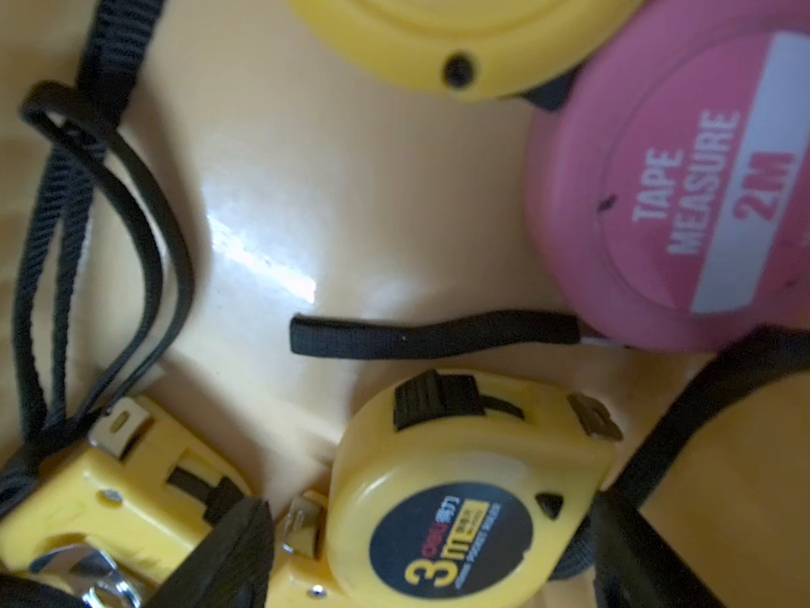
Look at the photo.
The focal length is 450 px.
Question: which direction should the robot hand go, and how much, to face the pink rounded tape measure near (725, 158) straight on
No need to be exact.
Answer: Right: 5 cm / up: 7 cm

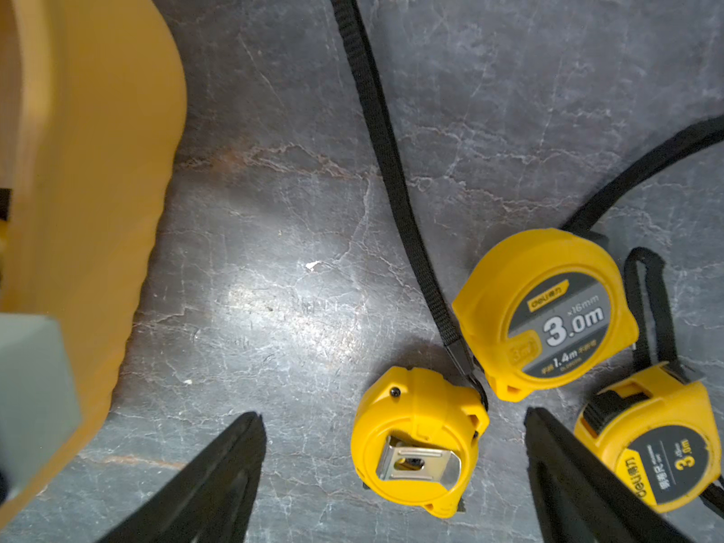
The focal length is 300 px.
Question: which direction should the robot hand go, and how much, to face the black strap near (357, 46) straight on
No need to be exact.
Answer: Left: 1 cm / up: 10 cm

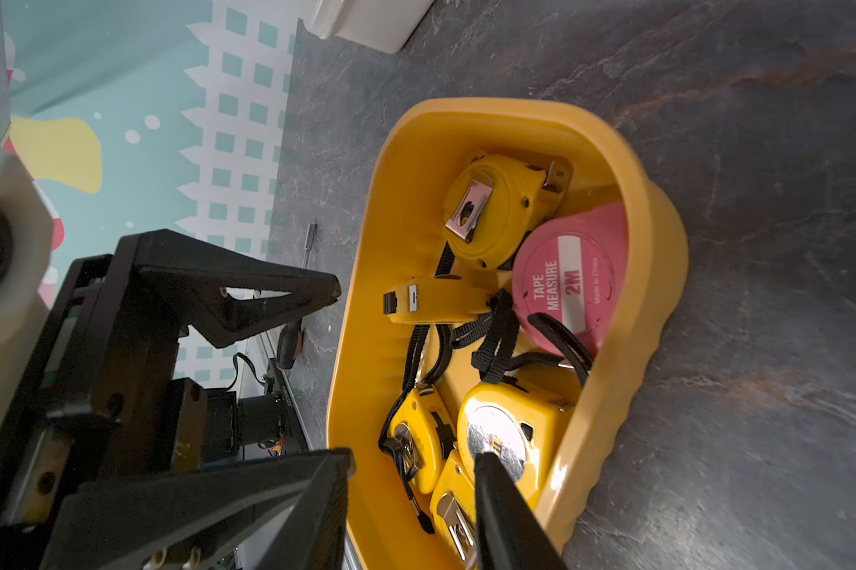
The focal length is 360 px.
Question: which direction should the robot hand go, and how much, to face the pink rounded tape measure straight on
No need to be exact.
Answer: Right: 7 cm / up: 2 cm

